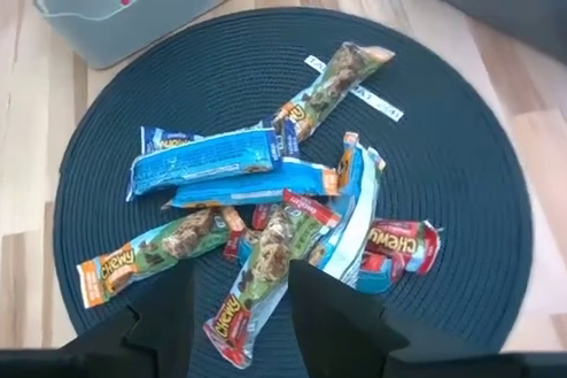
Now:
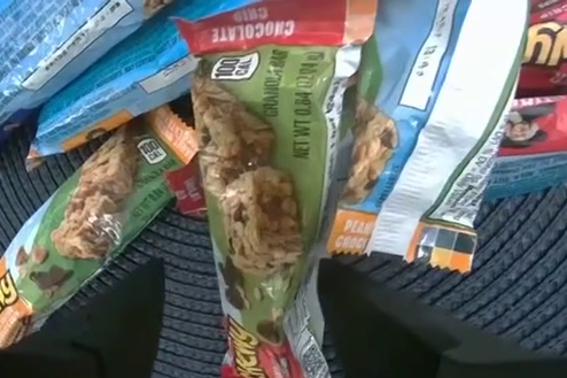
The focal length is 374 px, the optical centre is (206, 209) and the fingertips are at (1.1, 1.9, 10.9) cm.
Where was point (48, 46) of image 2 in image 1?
[201, 168]
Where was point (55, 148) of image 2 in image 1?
[180, 204]
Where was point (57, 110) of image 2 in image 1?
[190, 190]
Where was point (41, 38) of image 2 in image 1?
[200, 164]
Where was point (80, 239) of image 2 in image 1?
[175, 246]
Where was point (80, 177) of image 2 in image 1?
[185, 220]
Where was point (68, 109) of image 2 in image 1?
[195, 192]
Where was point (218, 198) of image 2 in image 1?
[261, 247]
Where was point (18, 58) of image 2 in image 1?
[187, 167]
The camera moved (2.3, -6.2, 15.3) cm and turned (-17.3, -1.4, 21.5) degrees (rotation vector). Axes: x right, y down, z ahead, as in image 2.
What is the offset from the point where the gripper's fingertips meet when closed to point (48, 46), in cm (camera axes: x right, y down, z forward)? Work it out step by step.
Match in image 1: (201, 168)
Lens distortion: small
With the camera's turn undone = (201, 168) rotated by (17.3, 1.4, -21.5) degrees = (172, 52)
Disparity in x = 172 - 48 = 124 px
Pixels from centre = 172 - 206 = -34 px
Depth = (focal length * move right - pixels from centre * move ahead) / disparity = (374 * 2.3 - (-34) * 15.3) / 124 = (860.2 - (-520.2)) / 124 = 1380.4 / 124 = 11.1 cm
Right of the camera = (x - centre x) * depth / focal length = (48 - 206) * 11.1 / 374 = -4.7 cm
Down from the camera = (y - centre y) * depth / focal length = (46 - 209) * 11.1 / 374 = -4.8 cm
From the fingertips = (right, down, depth) - fingertips = (-4.7, -4.8, 11.1) - (1.1, 1.9, 10.9) = (-5.8, -6.7, 0.2) cm
Between the fingers? no
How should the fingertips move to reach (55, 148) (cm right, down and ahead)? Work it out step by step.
Match in image 1: (180, 204)
Lens distortion: small
With the camera's turn undone = (180, 204) rotated by (17.3, 1.4, -21.5) degrees = (166, 99)
Disparity in x = 166 - 55 = 111 px
Pixels from centre = 166 - 206 = -40 px
Depth = (focal length * move right - pixels from centre * move ahead) / disparity = (374 * 2.3 - (-40) * 15.3) / 111 = (860.2 - (-612)) / 111 = 1472.2 / 111 = 13.3 cm
Right of the camera = (x - centre x) * depth / focal length = (55 - 206) * 13.3 / 374 = -5.4 cm
Down from the camera = (y - centre y) * depth / focal length = (148 - 209) * 13.3 / 374 = -2.2 cm
From the fingertips = (right, down, depth) - fingertips = (-5.4, -2.2, 13.3) - (1.1, 1.9, 10.9) = (-6.5, -4.1, 2.4) cm
Between the fingers? no
